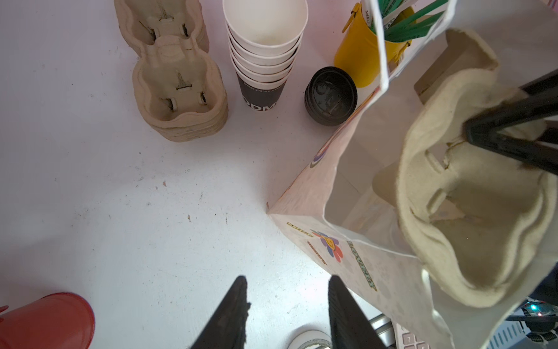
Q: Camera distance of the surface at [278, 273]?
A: 34.4 cm, roughly.
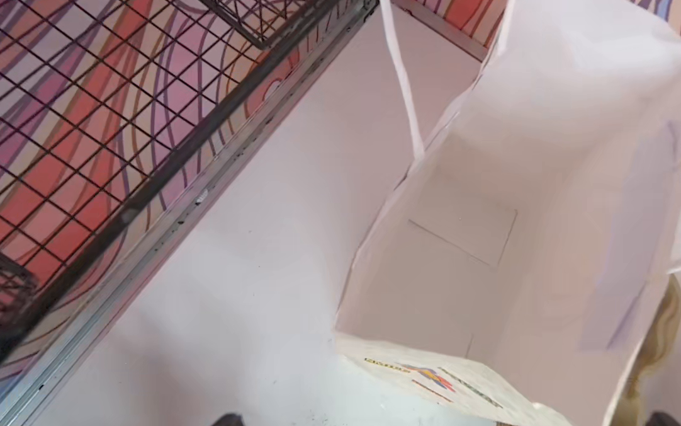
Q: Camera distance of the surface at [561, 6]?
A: 21.5 cm, roughly.
